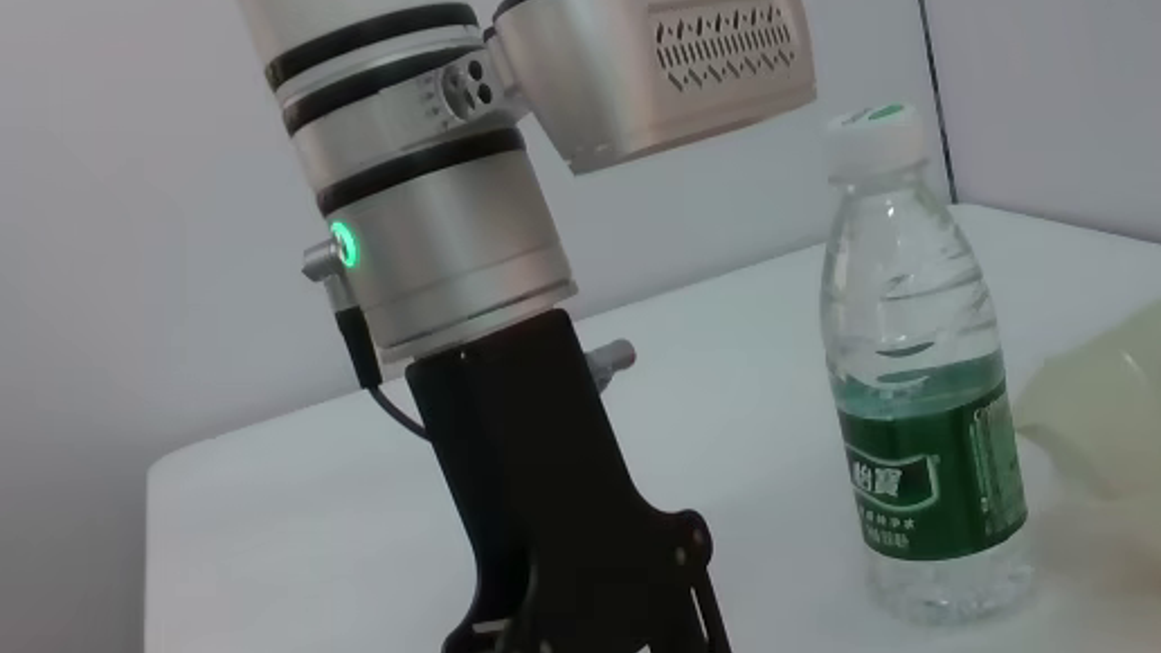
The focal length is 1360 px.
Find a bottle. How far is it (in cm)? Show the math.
Position in the image: (907, 314)
Edge pixels: (873, 112), (958, 623)
Apparent size = √((958 − 873)² + (623 − 112)²) = 518 px
Real size ≈ 17.6 cm
Distance = focal length × real size / apparent size = 1360 × 17.6 / 518 = 46.2 cm
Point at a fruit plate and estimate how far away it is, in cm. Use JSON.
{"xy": [1112, 408], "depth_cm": 53.2}
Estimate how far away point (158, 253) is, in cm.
85.8
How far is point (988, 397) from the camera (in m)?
0.45
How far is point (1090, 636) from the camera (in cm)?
44.8
